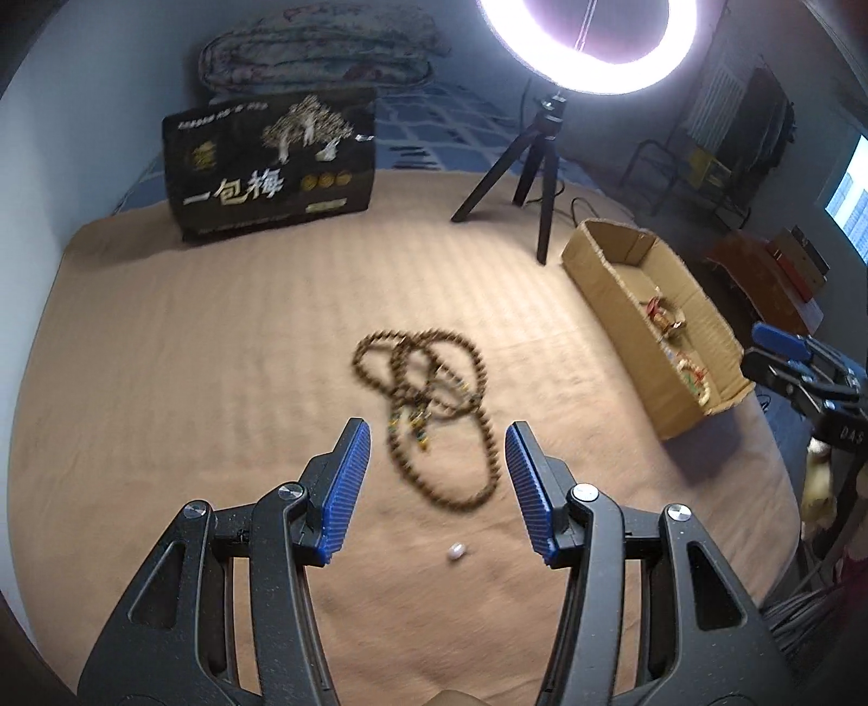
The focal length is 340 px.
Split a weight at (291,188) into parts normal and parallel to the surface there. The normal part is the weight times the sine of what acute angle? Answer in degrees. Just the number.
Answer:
14
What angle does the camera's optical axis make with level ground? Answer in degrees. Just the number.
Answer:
53
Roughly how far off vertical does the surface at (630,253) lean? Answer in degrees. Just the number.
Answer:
8
